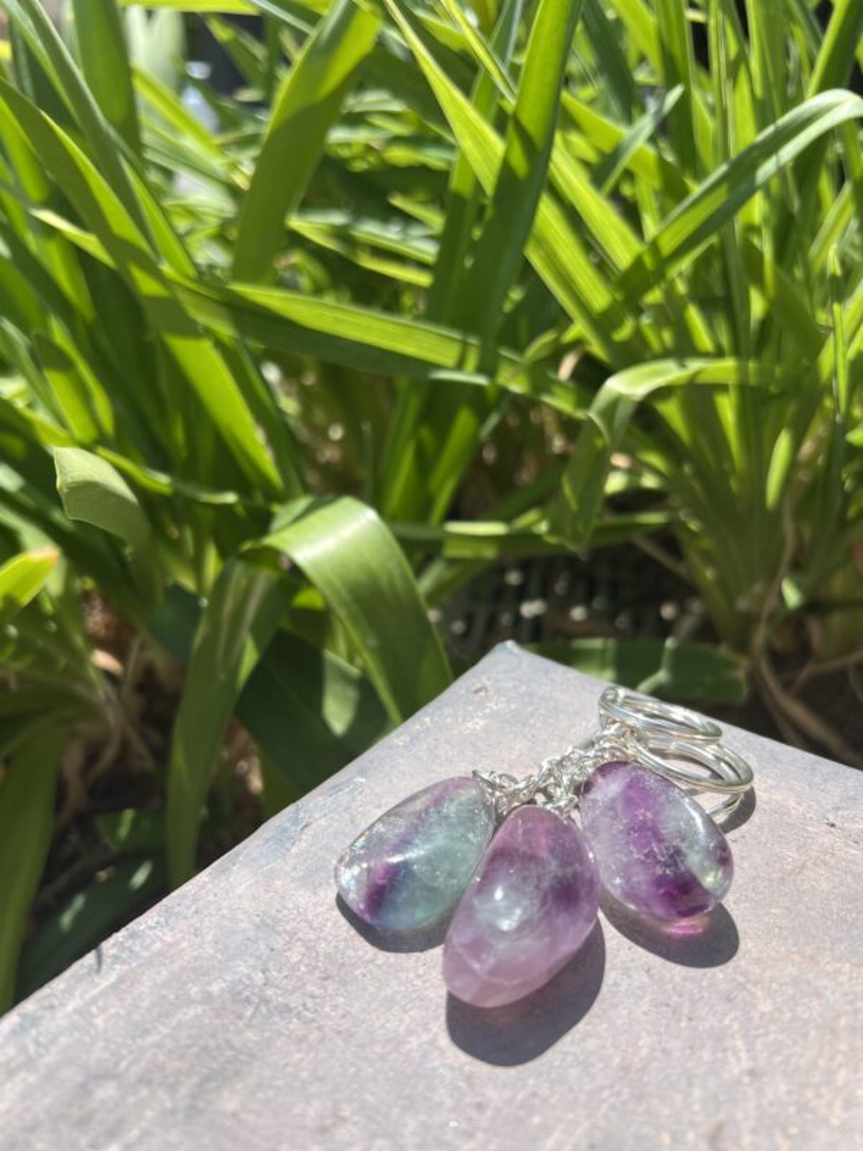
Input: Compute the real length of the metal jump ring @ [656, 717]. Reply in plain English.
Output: 20 millimeters or so.
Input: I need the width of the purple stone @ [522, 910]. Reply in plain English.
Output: Roughly 17 millimeters.
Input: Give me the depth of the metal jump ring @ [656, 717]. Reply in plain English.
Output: It's 274 millimeters away.
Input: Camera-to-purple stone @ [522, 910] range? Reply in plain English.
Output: It's roughly 228 millimeters from the lens.
